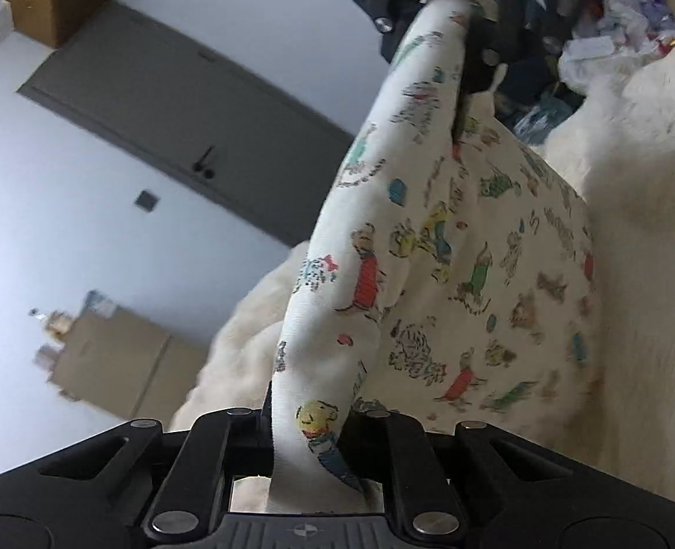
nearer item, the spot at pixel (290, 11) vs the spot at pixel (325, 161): the spot at pixel (290, 11)
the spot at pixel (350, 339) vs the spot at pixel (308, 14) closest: the spot at pixel (350, 339)
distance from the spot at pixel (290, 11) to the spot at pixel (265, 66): 0.4 m
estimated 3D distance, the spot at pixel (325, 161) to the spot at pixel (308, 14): 0.8 m
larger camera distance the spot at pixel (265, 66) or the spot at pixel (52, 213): the spot at pixel (265, 66)
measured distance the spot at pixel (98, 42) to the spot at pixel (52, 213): 0.9 m
